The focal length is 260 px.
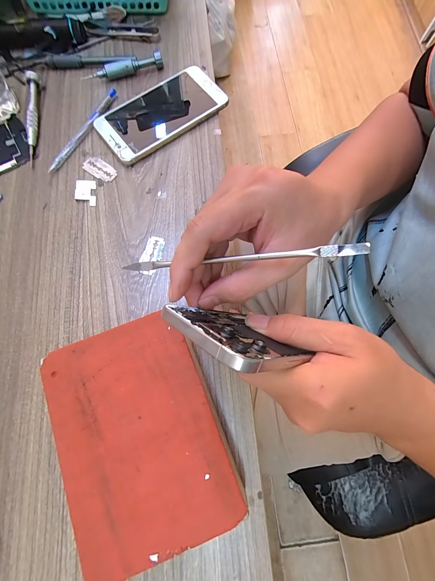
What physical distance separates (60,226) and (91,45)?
11.10 inches

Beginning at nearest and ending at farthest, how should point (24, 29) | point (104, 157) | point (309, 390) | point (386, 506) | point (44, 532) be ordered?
1. point (309, 390)
2. point (44, 532)
3. point (104, 157)
4. point (24, 29)
5. point (386, 506)

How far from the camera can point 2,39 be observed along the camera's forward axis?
0.34 m

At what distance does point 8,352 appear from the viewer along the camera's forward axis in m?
0.24

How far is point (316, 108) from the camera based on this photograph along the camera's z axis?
4.056 feet

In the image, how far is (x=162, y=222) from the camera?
281 mm

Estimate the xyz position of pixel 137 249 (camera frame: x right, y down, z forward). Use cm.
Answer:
(-8.5, -4.3, 27.3)

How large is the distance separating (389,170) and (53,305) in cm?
37.0

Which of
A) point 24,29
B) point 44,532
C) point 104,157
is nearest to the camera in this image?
point 44,532

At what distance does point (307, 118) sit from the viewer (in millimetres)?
1222

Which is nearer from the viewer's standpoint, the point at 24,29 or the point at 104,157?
the point at 104,157

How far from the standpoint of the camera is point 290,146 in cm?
120.3

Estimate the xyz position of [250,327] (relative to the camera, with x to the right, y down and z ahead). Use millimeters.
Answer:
(26, 28, 197)

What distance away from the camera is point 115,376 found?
0.652 ft

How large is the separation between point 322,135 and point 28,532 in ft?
4.91

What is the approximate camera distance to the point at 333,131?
1.21 meters

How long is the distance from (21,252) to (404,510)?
64.9 centimetres

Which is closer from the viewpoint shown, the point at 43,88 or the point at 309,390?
the point at 309,390

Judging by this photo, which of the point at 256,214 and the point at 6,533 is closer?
the point at 256,214

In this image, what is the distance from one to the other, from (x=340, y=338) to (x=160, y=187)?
0.24m

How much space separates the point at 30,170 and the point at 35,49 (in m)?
0.20

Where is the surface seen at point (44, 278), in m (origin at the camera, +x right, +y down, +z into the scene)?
(-0.178, -0.013, 0.263)

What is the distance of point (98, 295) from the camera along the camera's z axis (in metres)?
0.26
